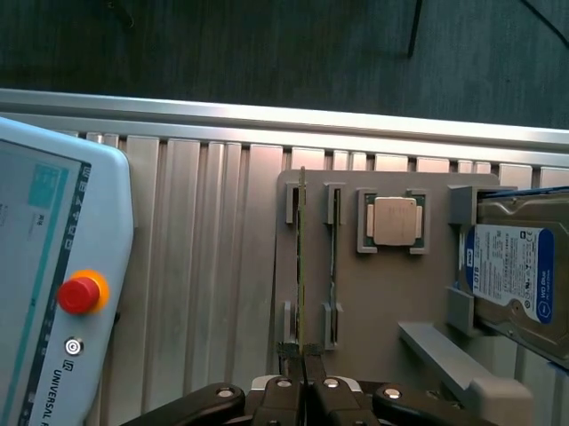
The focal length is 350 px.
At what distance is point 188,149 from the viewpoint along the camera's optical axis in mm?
336

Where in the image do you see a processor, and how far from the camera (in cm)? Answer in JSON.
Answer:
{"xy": [395, 223], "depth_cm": 31.1}

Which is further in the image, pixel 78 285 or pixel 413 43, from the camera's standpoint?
pixel 413 43

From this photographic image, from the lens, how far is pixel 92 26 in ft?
3.852

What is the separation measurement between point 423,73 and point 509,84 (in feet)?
0.984

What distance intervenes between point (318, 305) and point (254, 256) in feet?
0.249

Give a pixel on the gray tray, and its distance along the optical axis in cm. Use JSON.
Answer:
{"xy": [381, 302], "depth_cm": 32.5}

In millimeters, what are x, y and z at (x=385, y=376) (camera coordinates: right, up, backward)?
(95, -149, -325)

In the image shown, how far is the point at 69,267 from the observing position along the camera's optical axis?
0.296 meters

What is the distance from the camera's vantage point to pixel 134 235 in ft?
1.104

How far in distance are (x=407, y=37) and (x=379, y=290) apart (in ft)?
3.745

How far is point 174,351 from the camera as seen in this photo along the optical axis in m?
0.337

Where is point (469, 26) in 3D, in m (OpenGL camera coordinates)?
(0.637, 0.655, -1.184)

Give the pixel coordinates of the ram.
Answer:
[302, 267]

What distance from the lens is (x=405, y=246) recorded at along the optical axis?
324mm

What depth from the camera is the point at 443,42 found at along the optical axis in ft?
3.875

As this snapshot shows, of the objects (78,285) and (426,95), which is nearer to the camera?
(78,285)

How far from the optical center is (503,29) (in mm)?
1186

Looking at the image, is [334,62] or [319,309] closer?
[319,309]

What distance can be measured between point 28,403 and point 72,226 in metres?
0.163
